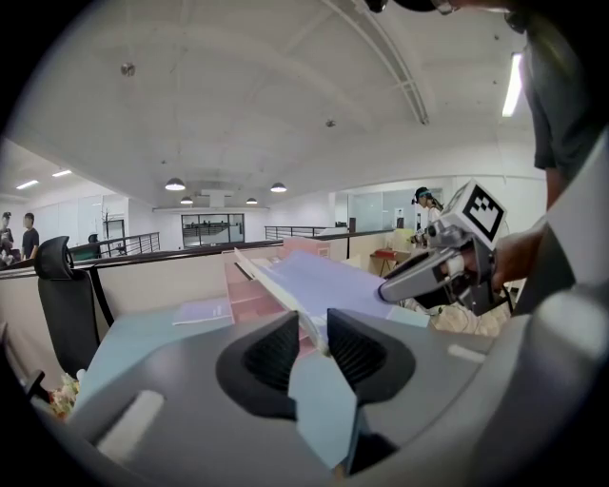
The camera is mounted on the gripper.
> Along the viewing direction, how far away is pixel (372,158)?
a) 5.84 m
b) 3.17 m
b
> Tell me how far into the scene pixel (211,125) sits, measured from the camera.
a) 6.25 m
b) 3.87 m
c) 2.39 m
c
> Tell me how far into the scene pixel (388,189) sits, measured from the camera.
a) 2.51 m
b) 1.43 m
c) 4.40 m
c
